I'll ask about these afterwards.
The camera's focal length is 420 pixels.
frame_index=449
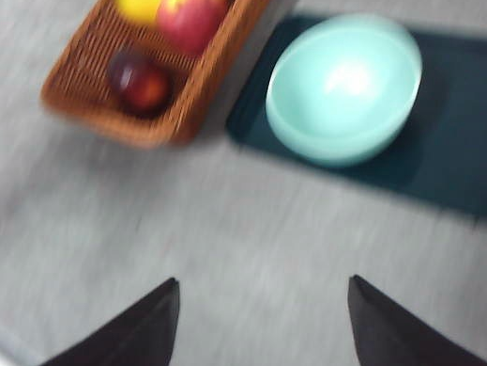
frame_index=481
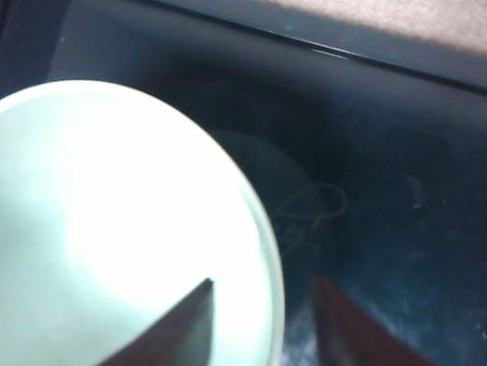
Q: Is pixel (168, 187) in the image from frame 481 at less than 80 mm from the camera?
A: No.
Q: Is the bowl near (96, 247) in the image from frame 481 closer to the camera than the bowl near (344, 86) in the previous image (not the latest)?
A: Yes.
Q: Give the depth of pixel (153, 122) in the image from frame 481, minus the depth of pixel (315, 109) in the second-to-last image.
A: -251 mm.
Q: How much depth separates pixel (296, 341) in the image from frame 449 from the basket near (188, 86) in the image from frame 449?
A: 65 mm.
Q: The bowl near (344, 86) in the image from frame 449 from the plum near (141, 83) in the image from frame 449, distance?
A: 198 mm.
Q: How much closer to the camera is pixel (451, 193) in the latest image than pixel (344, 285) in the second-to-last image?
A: 188 mm.
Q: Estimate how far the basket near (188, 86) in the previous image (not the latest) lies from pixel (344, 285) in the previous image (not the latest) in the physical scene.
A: 220 mm.
